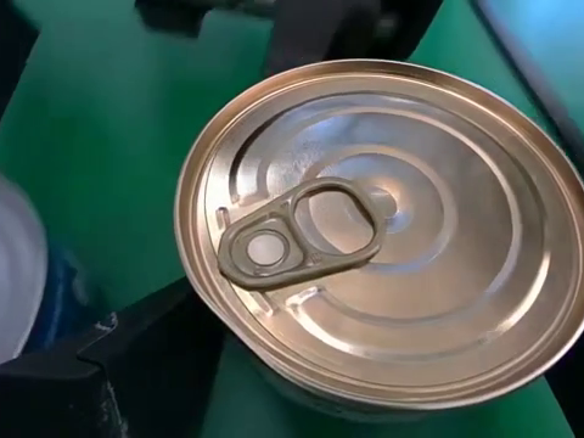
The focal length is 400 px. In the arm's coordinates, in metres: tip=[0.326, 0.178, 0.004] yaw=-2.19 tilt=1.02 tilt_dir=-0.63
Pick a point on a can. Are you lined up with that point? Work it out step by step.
Can: at (388, 232)
Where the gripper would land, going straight down: (379, 287)
Error right in the picture ~ 0.000 m
Error up in the picture ~ -0.001 m
Picture right, in the arm's axes = (cos(yaw), sin(yaw)) = (cos(-2.19), sin(-2.19)) = (-0.580, -0.814)
Picture up, in the arm's axes = (-sin(yaw), cos(yaw)) = (0.814, -0.580)
Move = error right * picture right + error up * picture up = 0.000 * (-0.580, -0.814) + (-0.001) * (0.814, -0.580) = (-0.001, 0.001) m
Goal = tip + move = (0.326, 0.178) + (-0.001, 0.001) = (0.325, 0.179) m
Distance to move = sqrt((-0.001)**2 + 0.001**2) = 0.001 m
Lined up (within 0.02 m)? 0.001 < 0.02, so yes
